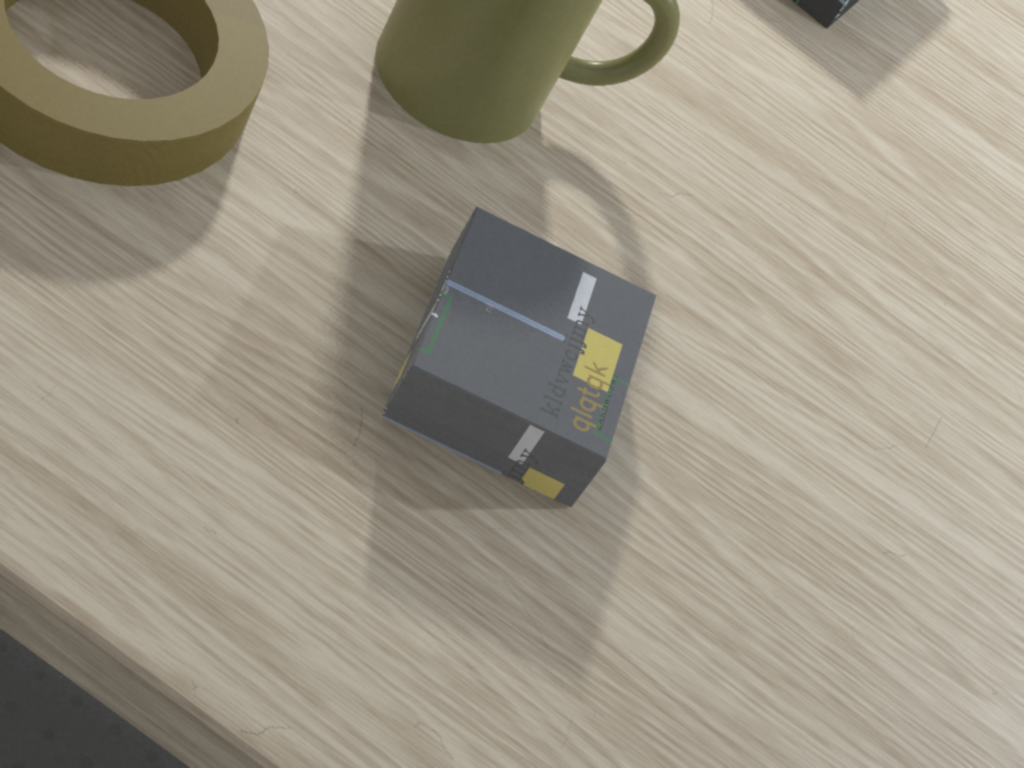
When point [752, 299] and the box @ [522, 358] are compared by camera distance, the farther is point [752, 299].
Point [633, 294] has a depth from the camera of 71cm.
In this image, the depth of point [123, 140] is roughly 68cm.
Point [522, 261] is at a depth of 70cm.
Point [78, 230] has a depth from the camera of 68cm.
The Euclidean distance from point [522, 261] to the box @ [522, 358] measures 4cm.
